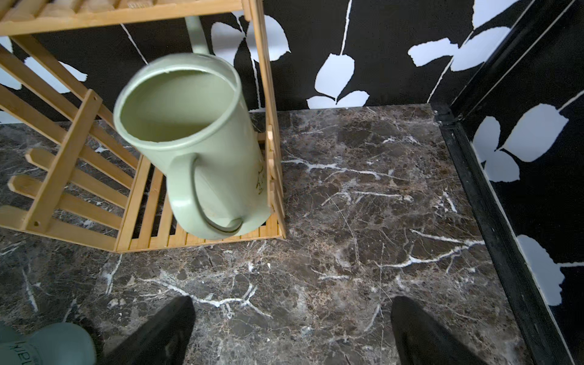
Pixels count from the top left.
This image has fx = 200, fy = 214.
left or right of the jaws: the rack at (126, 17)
left
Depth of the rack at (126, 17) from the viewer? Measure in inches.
6.3
